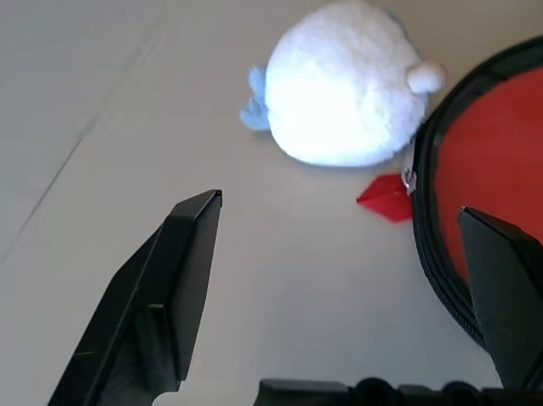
**Does the white plush ball surpass 60 millimetres in width?**
yes

**Distance of the white plush ball from the lens? Roughly is fine.**
207 millimetres

